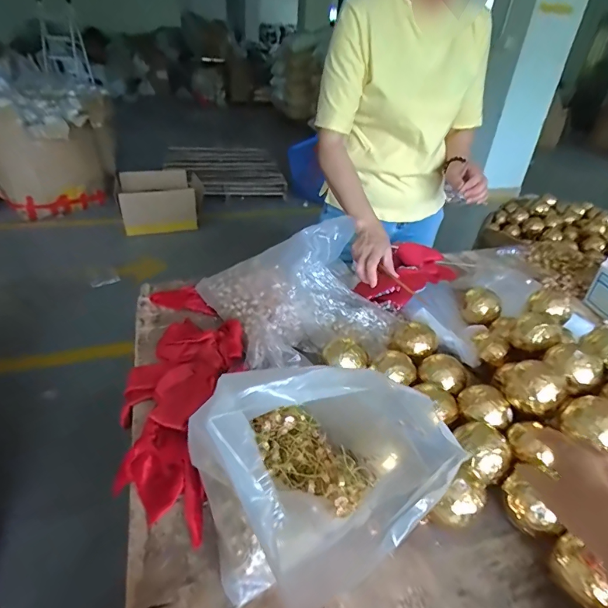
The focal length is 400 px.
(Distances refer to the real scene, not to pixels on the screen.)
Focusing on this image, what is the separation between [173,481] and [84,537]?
1.02 m

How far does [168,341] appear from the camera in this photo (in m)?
0.72

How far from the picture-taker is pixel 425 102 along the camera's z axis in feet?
2.93

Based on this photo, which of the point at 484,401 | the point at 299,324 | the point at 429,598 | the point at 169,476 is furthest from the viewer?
the point at 299,324

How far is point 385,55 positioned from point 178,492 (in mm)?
903

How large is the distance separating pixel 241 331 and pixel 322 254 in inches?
8.75

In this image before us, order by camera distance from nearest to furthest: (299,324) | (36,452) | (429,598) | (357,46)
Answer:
1. (429,598)
2. (299,324)
3. (357,46)
4. (36,452)

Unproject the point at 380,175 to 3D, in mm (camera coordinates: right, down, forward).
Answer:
(184, -309, 966)

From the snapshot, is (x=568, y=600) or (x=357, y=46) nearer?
(x=568, y=600)

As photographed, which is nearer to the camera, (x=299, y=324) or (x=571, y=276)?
(x=299, y=324)

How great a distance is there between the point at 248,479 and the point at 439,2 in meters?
0.94

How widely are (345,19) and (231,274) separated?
0.58 m

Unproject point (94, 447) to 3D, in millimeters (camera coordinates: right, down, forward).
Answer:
(-748, 514, 1433)

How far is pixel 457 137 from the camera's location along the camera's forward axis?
1.05 metres

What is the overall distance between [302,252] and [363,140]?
0.40 meters

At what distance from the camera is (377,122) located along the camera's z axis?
931 mm

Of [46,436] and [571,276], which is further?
[46,436]

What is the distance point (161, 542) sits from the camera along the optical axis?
0.44 meters

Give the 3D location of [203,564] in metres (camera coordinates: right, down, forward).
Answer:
(-0.107, 0.279, 0.429)

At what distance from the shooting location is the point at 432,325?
0.74m

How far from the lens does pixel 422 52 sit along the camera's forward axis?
2.750ft

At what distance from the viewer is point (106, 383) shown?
1644 mm

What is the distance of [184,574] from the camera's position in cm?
41.9
